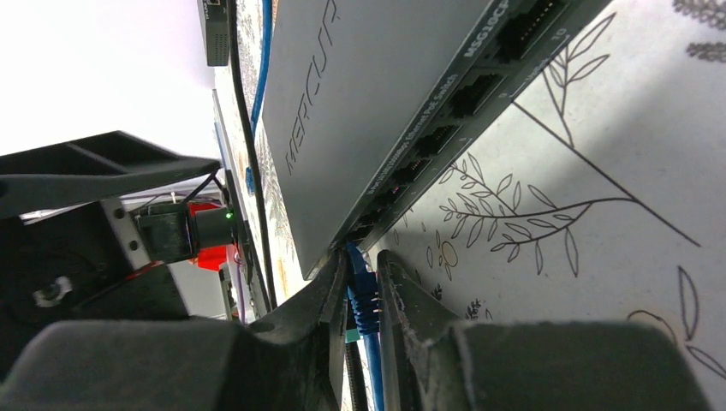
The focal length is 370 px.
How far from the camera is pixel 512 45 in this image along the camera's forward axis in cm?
7.1

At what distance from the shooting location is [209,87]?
74.7 centimetres

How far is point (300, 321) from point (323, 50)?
0.084 meters

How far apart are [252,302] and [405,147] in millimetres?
549

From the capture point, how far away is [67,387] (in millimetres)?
31

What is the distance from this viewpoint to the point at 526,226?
0.086m

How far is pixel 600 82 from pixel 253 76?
32.9cm

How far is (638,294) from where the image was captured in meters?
0.066

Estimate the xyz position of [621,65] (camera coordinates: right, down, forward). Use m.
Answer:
(0.043, -0.025, 0.062)

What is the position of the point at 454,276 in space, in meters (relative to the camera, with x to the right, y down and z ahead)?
(0.027, 0.020, 0.113)

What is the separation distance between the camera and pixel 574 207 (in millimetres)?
74

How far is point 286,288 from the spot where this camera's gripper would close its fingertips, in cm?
22.4

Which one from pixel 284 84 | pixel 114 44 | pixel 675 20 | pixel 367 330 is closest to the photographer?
pixel 675 20

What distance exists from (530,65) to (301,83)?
0.090m

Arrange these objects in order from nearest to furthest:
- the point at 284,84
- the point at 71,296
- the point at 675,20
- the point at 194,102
the point at 675,20 < the point at 284,84 < the point at 71,296 < the point at 194,102

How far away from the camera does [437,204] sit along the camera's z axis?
116 millimetres

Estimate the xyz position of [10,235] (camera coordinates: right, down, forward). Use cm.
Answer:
(-15.8, 1.1, 16.2)

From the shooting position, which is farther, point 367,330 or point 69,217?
point 69,217

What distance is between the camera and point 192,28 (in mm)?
644

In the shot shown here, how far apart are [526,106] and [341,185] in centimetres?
5.9

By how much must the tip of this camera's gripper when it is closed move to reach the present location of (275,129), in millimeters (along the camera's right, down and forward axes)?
(-45, -58, 36)

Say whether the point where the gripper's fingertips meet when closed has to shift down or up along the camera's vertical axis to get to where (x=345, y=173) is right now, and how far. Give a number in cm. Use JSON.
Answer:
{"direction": "up", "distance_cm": 2.9}

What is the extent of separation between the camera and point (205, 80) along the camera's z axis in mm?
731

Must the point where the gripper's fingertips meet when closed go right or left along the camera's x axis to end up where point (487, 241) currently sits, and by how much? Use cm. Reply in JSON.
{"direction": "right", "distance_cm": 3.3}

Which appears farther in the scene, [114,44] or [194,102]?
[194,102]

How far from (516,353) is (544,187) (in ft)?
0.187

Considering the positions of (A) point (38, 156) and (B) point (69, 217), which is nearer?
(A) point (38, 156)
